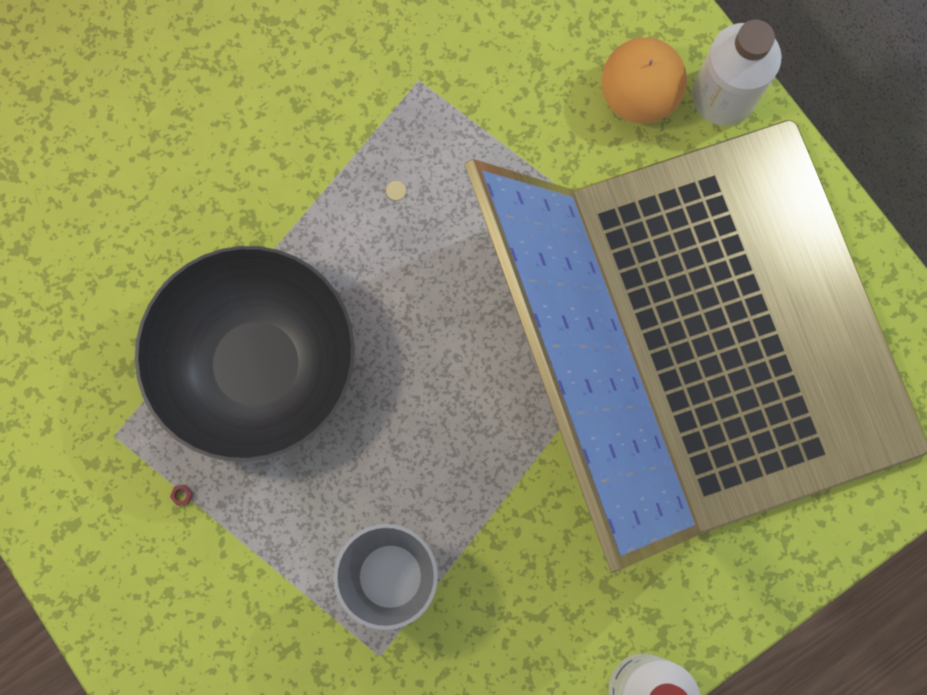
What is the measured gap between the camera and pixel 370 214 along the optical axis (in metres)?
1.098

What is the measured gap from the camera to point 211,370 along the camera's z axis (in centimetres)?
106.7

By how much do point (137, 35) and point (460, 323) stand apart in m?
0.401

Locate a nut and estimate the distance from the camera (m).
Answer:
(174, 495), 1.045 m

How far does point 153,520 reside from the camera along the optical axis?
41.22 inches

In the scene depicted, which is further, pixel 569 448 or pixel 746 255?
pixel 746 255

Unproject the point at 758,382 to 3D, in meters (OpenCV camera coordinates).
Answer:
(0.255, 0.030, 1.058)

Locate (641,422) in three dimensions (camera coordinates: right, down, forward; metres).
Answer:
(0.147, 0.062, 1.011)

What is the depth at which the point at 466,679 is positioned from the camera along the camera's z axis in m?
1.024

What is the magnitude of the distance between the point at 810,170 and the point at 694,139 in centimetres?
10.6

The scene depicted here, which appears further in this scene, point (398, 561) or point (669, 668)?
point (398, 561)

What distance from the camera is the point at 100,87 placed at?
1119mm

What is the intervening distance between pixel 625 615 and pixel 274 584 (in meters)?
0.297

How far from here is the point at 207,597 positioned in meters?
1.035

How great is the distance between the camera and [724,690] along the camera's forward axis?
5.544 feet

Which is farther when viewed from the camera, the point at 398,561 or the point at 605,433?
the point at 398,561

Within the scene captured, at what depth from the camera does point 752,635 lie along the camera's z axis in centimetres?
103.2

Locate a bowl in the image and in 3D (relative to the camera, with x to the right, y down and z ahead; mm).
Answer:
(244, 353), at (-191, 5, 1070)

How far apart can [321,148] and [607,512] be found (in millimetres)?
441
